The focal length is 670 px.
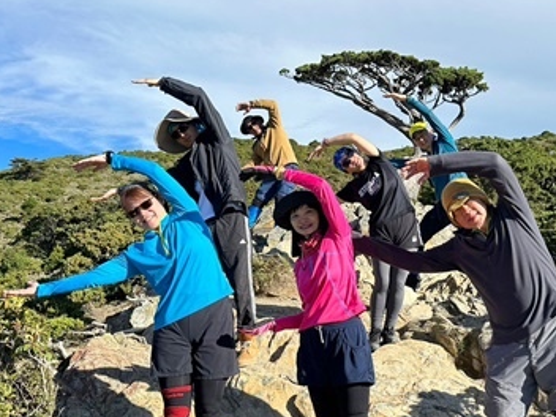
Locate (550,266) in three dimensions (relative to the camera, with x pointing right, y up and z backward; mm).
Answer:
(1462, -309, -3473)

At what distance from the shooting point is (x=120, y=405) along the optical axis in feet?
16.3

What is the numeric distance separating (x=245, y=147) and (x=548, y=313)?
97.6 ft

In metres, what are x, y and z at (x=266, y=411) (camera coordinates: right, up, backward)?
(-0.08, -1.45, -4.79)

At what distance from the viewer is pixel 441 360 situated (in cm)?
537

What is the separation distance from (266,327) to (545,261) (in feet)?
5.08

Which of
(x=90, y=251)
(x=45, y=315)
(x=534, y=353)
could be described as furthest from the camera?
(x=90, y=251)

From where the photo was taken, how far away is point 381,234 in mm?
4945

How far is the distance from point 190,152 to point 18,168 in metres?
33.7

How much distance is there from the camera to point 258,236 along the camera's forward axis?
10419mm

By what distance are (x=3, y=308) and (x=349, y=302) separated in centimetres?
236

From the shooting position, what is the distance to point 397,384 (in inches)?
197

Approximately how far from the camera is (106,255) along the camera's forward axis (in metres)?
8.98

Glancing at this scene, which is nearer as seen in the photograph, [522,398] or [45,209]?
[522,398]

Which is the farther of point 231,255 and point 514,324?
point 231,255

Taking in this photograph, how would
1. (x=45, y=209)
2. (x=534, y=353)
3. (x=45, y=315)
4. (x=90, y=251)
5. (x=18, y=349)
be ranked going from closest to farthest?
(x=534, y=353) < (x=18, y=349) < (x=45, y=315) < (x=90, y=251) < (x=45, y=209)

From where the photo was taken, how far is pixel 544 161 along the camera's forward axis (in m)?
17.3

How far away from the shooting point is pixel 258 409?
4.81 meters

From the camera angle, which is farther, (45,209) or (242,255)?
(45,209)

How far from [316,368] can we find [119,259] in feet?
4.29

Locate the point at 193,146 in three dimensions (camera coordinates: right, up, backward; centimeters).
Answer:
(-58, 43, -481)

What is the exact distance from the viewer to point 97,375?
17.4 feet

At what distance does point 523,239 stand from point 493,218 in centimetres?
20
